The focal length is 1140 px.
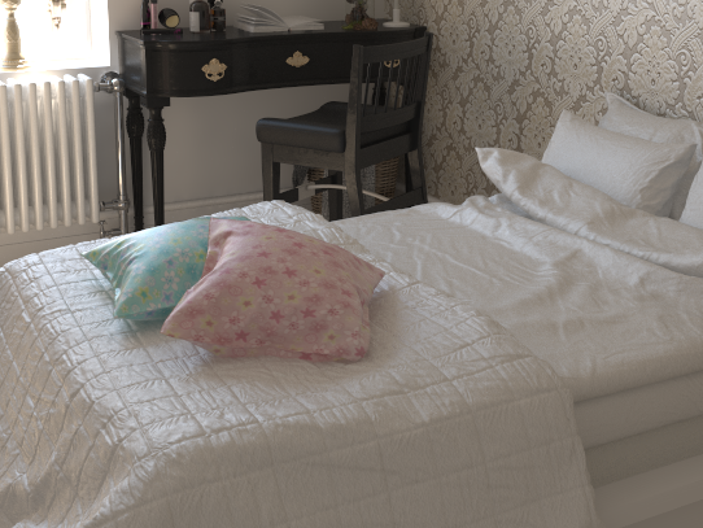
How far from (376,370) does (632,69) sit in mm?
1728

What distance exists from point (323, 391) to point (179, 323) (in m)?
0.30

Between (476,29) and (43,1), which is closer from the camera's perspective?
(476,29)

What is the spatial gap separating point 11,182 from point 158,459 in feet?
8.25

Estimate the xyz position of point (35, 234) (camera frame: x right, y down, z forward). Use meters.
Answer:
(-1.13, -0.12, 4.25)

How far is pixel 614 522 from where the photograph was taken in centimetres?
198

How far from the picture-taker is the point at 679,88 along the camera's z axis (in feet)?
10.3

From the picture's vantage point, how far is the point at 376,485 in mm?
1789

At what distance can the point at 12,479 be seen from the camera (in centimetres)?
212

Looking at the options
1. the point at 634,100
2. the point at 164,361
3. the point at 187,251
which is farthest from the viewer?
the point at 634,100

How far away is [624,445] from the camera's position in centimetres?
207

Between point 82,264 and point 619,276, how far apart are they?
1165mm

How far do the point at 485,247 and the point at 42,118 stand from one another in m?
1.99

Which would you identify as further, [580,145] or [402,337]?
[580,145]

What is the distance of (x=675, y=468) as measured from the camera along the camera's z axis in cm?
210

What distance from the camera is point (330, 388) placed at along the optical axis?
6.25ft

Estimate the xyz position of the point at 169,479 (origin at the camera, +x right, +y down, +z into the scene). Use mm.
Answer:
(-252, 297, 1693)

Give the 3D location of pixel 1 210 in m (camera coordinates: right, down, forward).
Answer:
(-1.20, -0.19, 4.08)

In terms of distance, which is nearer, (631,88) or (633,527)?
(633,527)

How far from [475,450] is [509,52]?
229 cm

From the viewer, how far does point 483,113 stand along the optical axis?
4071 mm

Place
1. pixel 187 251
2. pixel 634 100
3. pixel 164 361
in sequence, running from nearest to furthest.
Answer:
pixel 164 361, pixel 187 251, pixel 634 100

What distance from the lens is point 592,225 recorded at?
106 inches
